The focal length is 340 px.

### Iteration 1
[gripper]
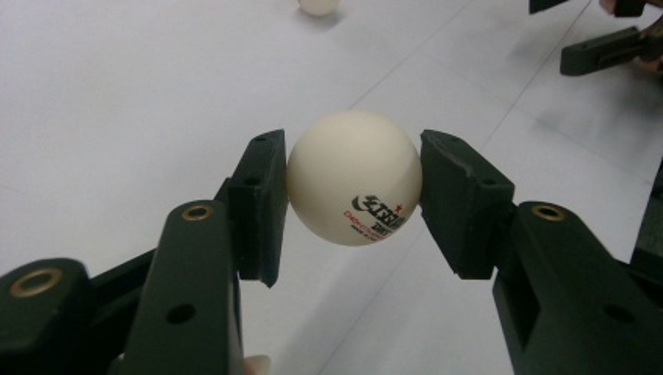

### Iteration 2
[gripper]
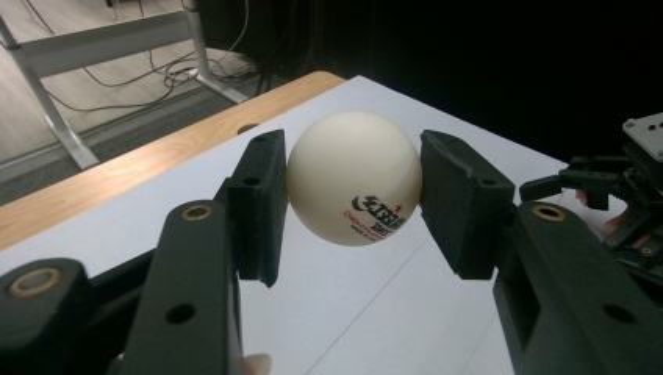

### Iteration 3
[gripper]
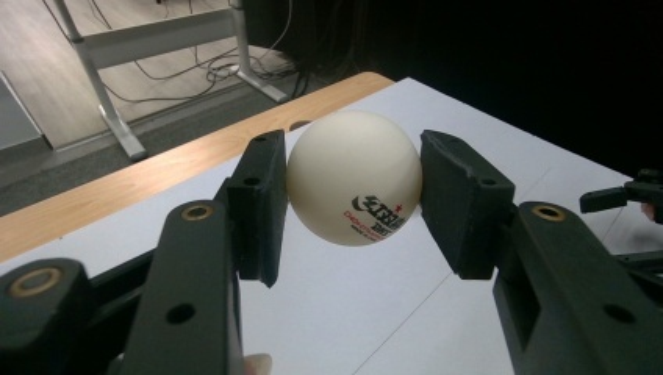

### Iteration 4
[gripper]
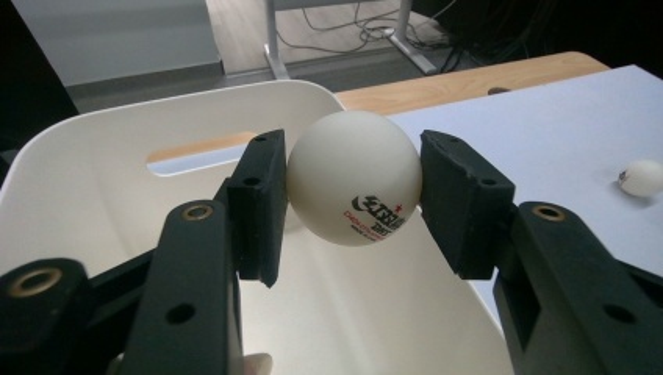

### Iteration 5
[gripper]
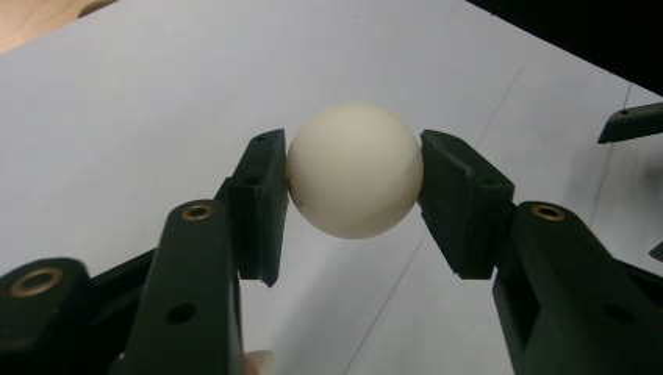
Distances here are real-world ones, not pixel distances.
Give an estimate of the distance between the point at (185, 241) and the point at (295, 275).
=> approximately 12.4 cm
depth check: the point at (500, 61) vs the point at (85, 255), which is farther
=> the point at (500, 61)
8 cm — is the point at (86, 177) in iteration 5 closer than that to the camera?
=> no
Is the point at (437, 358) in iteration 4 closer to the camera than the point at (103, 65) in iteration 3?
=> yes
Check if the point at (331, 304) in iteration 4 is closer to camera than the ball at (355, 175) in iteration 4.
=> no
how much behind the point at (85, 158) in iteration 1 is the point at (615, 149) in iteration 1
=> approximately 5.0 cm
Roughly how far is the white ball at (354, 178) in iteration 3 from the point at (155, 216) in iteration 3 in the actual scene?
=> approximately 35.3 cm
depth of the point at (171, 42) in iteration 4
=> approximately 160.0 cm
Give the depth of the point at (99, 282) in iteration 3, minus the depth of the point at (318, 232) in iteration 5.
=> -13.0 cm
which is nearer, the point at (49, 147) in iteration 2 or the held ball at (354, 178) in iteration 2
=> the held ball at (354, 178) in iteration 2
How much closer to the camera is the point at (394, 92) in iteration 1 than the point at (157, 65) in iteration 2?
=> 193.4 cm
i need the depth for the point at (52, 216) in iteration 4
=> approximately 19.6 cm
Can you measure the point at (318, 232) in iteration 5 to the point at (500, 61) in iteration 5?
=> approximately 24.6 cm
